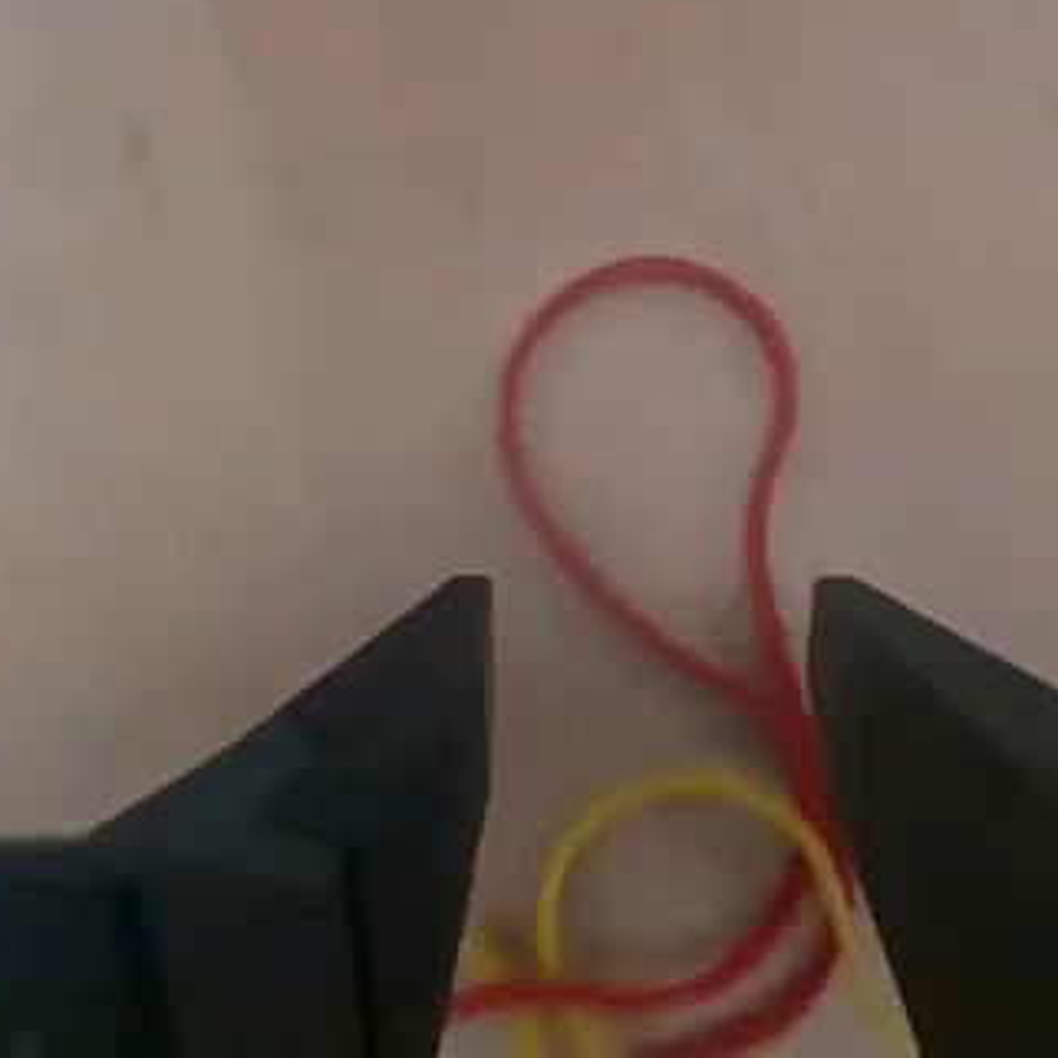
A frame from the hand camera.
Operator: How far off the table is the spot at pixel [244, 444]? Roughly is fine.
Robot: 0 mm.
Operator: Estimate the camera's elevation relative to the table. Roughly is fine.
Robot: 120 mm.
